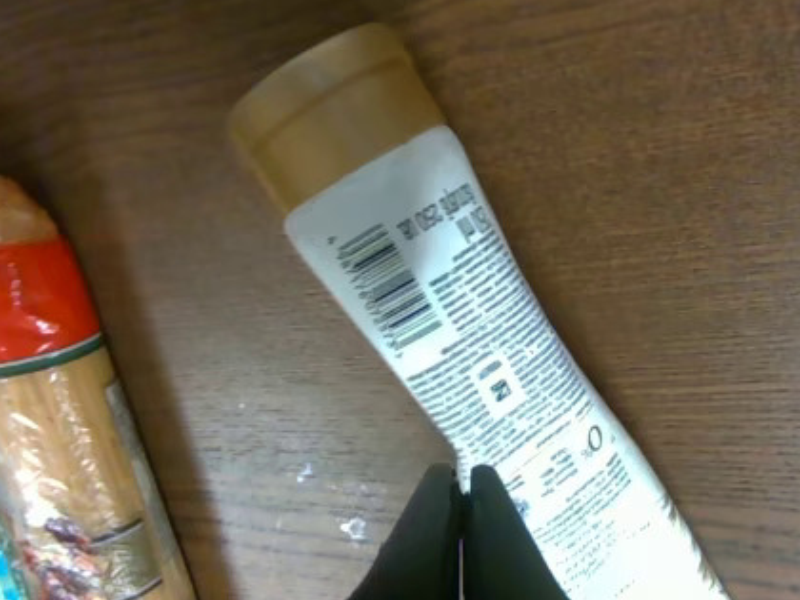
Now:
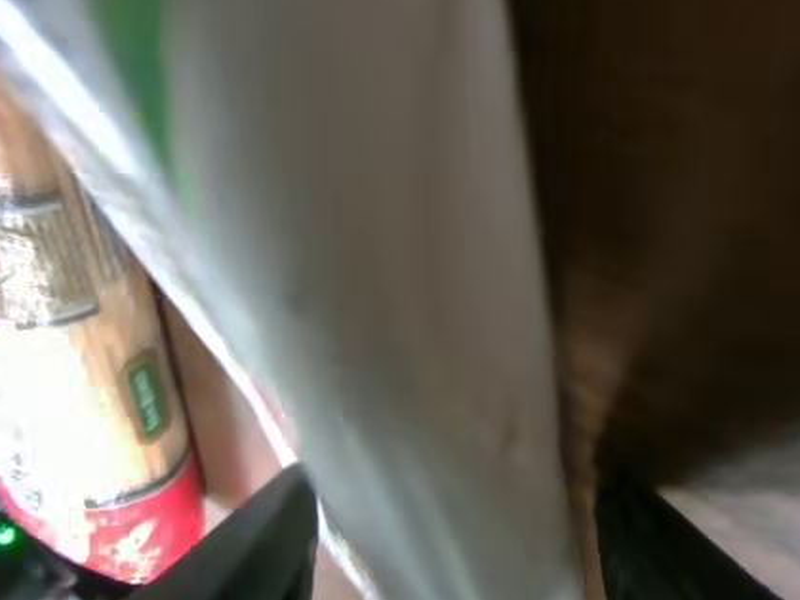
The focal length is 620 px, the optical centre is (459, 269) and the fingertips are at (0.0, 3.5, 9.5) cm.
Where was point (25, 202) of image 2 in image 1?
[129, 526]
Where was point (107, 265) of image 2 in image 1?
[164, 553]
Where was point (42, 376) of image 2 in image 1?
out of view
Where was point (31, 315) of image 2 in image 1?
[127, 593]
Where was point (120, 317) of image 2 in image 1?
[172, 582]
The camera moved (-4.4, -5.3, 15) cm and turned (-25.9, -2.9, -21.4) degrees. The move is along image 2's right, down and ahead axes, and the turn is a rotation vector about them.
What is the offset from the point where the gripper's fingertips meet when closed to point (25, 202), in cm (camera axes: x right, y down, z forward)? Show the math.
Match in image 1: (129, 526)
Lens distortion: small
With the camera's turn undone = (129, 526) rotated by (25.9, 2.9, 21.4) degrees = (163, 114)
Shift in x = 163 - 25 = 138 px
Pixels from centre = 163 - 459 = -296 px
Depth = (focal length * move right - pixels from centre * move ahead) / shift = (620 * (-4.4) - (-296) * 15) / 138 = (-2728 - (-4440)) / 138 = 1712 / 138 = 12.4 cm
Right of the camera = (x - centre x) * depth / focal length = (25 - 459) * 12.4 / 620 = -8.7 cm
Down from the camera = (y - centre y) * depth / focal length = (202 - 269) * 12.4 / 620 = -1.3 cm
From the fingertips = (right, down, depth) - fingertips = (-8.7, -1.3, 12.4) - (0.0, 3.5, 9.5) = (-8.7, -4.8, 2.9) cm
Would the fingertips close on that exact spot? no
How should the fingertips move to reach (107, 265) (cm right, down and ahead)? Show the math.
Match in image 1: (164, 553)
Lens distortion: small
With the camera's turn undone = (164, 553) rotated by (25.9, 2.9, 21.4) degrees = (190, 150)
Shift in y = 150 - 265 = -115 px
Pixels from centre = 150 - 269 = -119 px
Depth = (focal length * move down - pixels from centre * move ahead) / shift = (620 * (-5.3) - (-119) * 15) / (-115) = (-3286 - (-1785)) / (-115) = -1501 / (-115) = 13.1 cm
Right of the camera = (x - centre x) * depth / focal length = (107 - 459) * 13.1 / 620 = -7.4 cm
Down from the camera = (y - centre y) * depth / focal length = (265 - 269) * 13.1 / 620 = -0.1 cm
From the fingertips = (right, down, depth) - fingertips = (-7.4, -0.1, 13.1) - (0.0, 3.5, 9.5) = (-7.4, -3.6, 3.6) cm
Would the fingertips close on that exact spot? no
